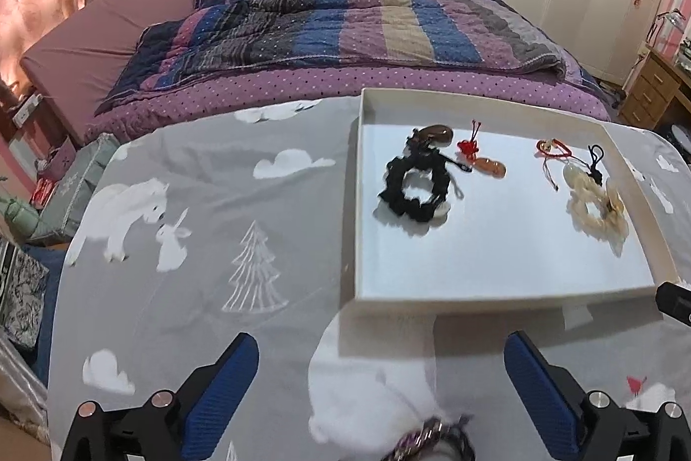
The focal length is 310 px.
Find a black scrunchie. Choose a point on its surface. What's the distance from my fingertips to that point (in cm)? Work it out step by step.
Where the fingertips would meet: at (378, 331), depth: about 13.1 cm
Black scrunchie: at (422, 161), depth: about 27.2 cm
Forward = object depth - fingertip depth = 27.2 - 13.1 = 14.1 cm
Right of the fingertips: about 4.0 cm
Down from the fingertips: about -11.6 cm
Distance = sqrt(forward^2 + right^2 + down^2) = sqrt(14.1^2 + 4.0^2 + (-11.6)^2) = 18.7 cm
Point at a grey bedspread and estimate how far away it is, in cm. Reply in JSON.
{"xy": [250, 246], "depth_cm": 24.0}
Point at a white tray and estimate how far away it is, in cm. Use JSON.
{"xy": [508, 246], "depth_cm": 25.0}
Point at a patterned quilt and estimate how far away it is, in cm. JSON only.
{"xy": [378, 17], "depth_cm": 103.6}
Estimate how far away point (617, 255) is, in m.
0.251
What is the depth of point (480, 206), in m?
0.269
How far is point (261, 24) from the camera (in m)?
1.035
